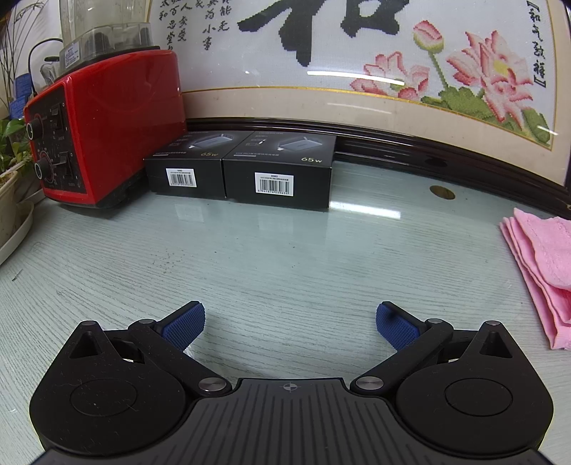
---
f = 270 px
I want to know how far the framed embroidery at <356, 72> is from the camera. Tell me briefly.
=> Its depth is about 29.1 centimeters.
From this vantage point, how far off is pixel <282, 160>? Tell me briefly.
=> Maybe 22.9 centimeters.
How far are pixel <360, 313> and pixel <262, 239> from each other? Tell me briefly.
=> Around 10.1 centimeters, point to point.
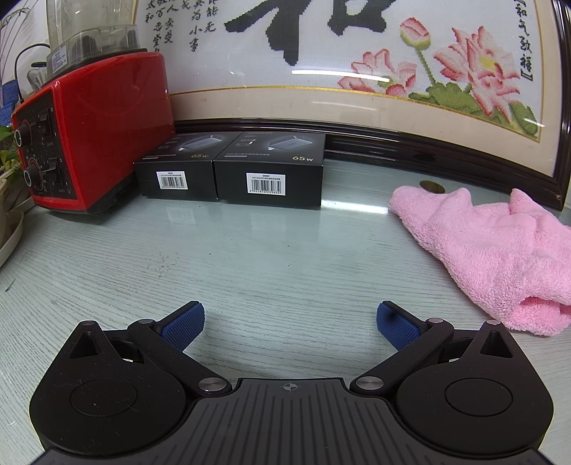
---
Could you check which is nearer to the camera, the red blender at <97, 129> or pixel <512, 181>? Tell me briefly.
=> The nearer one is the red blender at <97, 129>.
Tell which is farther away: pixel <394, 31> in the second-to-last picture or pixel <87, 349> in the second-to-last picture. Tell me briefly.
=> That's pixel <394, 31> in the second-to-last picture.
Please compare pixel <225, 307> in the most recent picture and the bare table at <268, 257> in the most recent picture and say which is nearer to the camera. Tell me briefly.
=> It looks like pixel <225, 307> in the most recent picture is nearer.
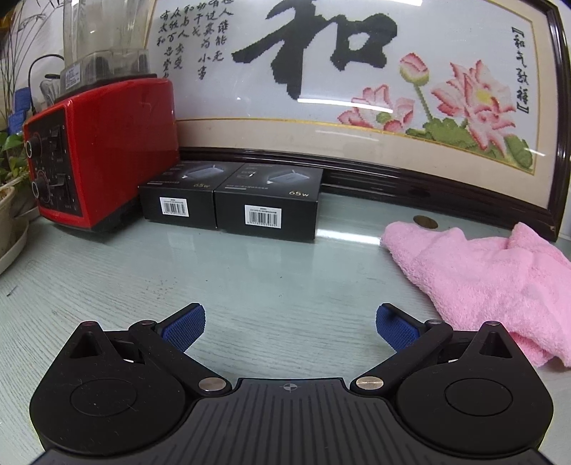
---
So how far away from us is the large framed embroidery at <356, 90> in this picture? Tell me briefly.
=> I'd say 31.5 centimeters.
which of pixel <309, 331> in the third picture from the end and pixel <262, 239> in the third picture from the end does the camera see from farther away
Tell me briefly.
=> That would be pixel <262, 239> in the third picture from the end.
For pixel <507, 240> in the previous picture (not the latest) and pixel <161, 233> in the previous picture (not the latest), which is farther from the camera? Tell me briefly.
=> Pixel <161, 233> in the previous picture (not the latest) is more distant.
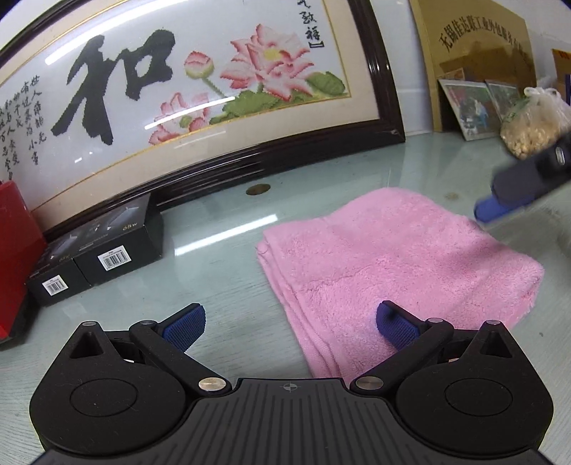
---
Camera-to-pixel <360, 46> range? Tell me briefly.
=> The camera is 35.1 centimeters from pixel <360, 46>.
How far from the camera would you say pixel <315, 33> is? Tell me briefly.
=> The depth is 33.1 centimeters.
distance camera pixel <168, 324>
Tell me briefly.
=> The camera is 10.2 centimeters from pixel <168, 324>.
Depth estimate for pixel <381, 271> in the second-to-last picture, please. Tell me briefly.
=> Maybe 23.4 centimeters.
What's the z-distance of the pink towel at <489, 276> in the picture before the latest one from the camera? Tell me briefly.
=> Approximately 17.6 centimeters.
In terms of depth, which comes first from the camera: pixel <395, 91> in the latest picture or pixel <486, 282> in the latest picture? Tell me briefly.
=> The closer one is pixel <486, 282> in the latest picture.
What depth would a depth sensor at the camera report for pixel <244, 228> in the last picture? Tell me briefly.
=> 29.3 centimeters from the camera.
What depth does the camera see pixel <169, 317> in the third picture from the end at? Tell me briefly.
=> 10.3 centimeters or so.
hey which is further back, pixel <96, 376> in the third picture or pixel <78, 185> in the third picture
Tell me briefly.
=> Pixel <78, 185> in the third picture is further.
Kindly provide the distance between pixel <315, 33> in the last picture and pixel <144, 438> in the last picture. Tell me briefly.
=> ~48.1 centimeters
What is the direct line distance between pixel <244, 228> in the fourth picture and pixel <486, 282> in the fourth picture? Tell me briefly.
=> 24.0 centimeters
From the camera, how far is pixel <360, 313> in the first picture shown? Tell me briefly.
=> The depth is 16.3 centimeters.
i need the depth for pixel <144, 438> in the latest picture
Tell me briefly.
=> 3.6 centimeters or so.
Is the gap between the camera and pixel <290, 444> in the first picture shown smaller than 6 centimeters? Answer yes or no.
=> Yes
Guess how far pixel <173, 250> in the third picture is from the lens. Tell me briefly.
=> It's roughly 24.6 centimeters from the lens.
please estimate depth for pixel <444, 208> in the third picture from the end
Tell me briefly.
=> I'd say 20.2 centimeters.
